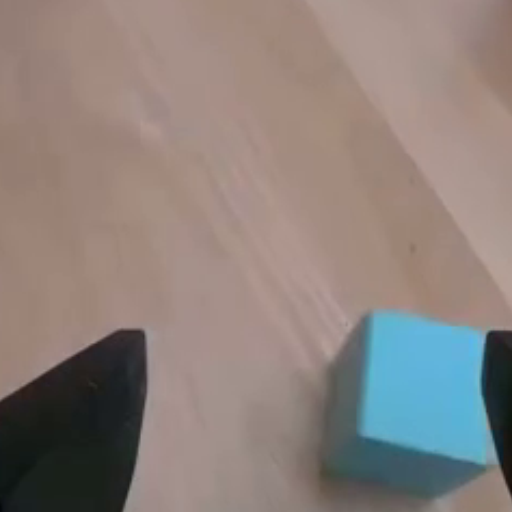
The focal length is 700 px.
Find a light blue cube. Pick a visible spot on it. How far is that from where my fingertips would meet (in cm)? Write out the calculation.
Where the fingertips would meet: at (316, 354), depth ≈ 10.9 cm
Light blue cube: at (413, 400), depth ≈ 14.7 cm
Forward = object depth − fingertip depth = 14.7 − 10.9 = 3.8 cm
Right of the fingertips ≈ 2.4 cm
Down from the fingertips ≈ 1.6 cm
Total distance = √(forward² + right² + down²) = √(3.8² + 2.4² + 1.6²) = 4.8 cm
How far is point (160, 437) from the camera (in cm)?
16.3
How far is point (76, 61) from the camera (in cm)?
22.0
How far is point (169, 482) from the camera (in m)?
0.158
